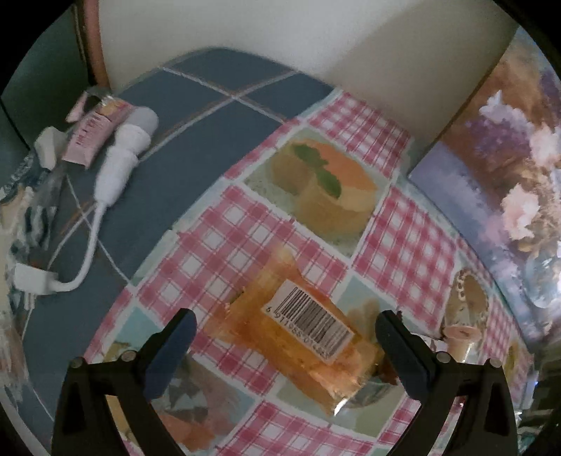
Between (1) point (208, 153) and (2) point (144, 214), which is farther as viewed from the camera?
(1) point (208, 153)

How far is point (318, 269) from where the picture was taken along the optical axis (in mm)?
171

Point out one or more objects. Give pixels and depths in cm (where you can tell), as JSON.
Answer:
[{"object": "pink tube", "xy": [93, 137]}, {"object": "orange snack packet", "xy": [298, 336], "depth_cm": 11.0}, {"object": "cream wall", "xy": [245, 31]}]

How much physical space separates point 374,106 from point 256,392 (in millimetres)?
392

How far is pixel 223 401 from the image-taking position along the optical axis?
0.124m

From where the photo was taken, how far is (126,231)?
0.149m

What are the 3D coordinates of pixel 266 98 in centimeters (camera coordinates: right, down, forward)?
(-2.2, -19.3, 23.3)

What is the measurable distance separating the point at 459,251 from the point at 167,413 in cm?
36.1

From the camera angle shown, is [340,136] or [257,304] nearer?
[257,304]

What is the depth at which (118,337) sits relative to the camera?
0.121 meters

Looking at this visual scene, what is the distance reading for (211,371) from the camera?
0.130 meters

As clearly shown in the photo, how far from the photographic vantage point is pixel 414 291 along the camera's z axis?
0.182 meters

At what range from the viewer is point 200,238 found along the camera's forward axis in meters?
0.161

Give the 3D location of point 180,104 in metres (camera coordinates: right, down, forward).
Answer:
(-0.132, -0.181, 0.207)

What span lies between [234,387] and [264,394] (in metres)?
0.023

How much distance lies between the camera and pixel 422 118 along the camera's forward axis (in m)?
0.235

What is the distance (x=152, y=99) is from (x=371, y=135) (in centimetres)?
30.7

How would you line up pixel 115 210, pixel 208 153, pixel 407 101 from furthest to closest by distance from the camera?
pixel 407 101 → pixel 208 153 → pixel 115 210
